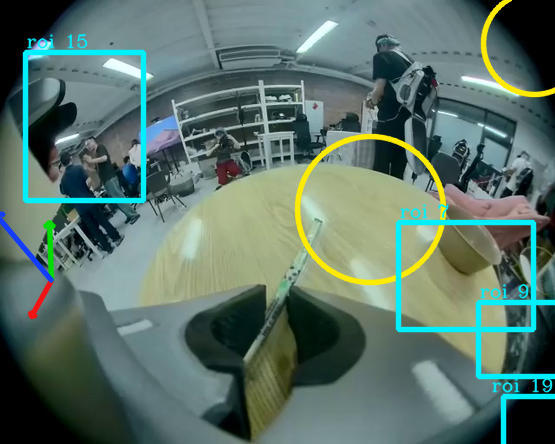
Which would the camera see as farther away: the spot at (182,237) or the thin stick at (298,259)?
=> The spot at (182,237)
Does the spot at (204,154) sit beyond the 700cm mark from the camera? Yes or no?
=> No
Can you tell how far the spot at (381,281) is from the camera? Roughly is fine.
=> Around 11cm
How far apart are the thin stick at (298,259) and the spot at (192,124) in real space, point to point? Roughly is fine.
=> Around 399cm
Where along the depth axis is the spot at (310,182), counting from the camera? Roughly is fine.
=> Around 28cm
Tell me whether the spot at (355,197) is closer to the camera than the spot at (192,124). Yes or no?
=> Yes
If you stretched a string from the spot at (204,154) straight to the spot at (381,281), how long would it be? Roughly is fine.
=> Around 382cm
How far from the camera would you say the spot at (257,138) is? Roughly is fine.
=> Around 299cm
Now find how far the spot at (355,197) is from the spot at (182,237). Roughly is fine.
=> Around 31cm
